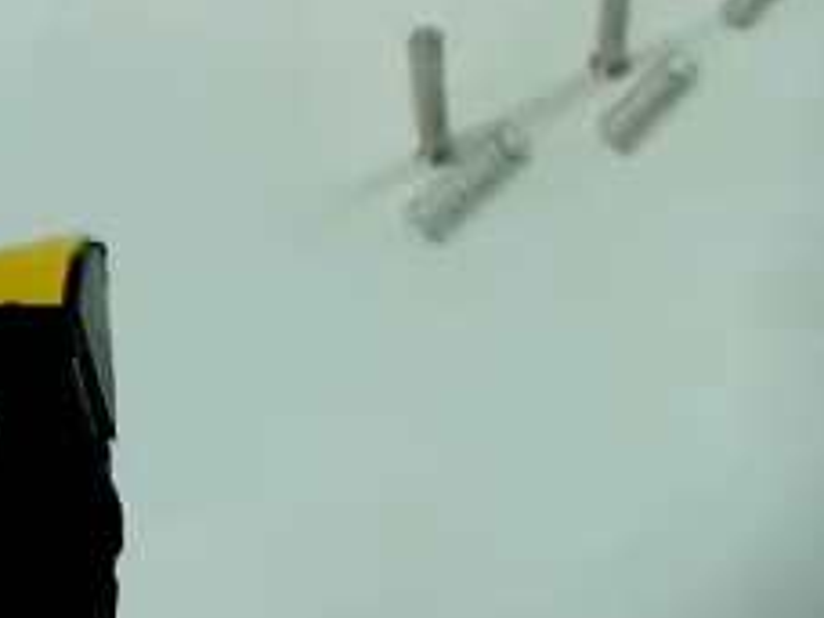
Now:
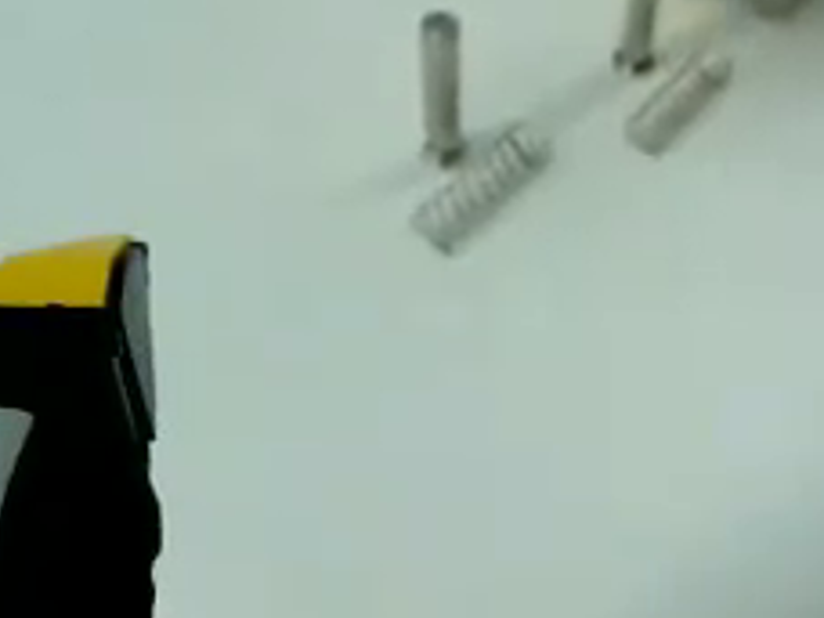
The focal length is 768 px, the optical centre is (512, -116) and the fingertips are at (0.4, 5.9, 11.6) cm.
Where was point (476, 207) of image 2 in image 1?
[464, 199]
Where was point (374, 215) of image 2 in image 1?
[364, 211]
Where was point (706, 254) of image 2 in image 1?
[674, 240]
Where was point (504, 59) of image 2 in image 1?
[486, 68]
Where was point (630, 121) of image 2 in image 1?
[604, 120]
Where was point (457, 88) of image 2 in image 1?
[443, 95]
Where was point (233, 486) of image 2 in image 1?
[220, 473]
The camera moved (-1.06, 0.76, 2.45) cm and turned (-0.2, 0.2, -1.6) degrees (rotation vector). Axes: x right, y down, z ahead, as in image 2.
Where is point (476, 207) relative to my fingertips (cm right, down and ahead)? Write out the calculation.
In image 1: (464, 199)
Lens distortion: too large to triangulate
Depth by eye: about 23.0 cm
Right of the camera: about -1.1 cm
Down from the camera: about 10.3 cm
Offset = (right, down, depth) - fingertips = (-1.1, 10.3, 23.0) - (0.4, 5.9, 11.6) = (-1.5, 4.4, 11.4) cm
If I closed now, would that point be between the fingertips? no
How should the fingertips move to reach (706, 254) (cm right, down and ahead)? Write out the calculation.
In image 1: (674, 240)
Lens distortion: too large to triangulate
Depth by eye: about 21.5 cm
Right of the camera: about 6.1 cm
Down from the camera: about 11.6 cm
Offset = (right, down, depth) - fingertips = (6.1, 11.6, 21.5) - (0.4, 5.9, 11.6) = (5.7, 5.7, 9.9) cm
If I closed now, would that point be between the fingertips? no
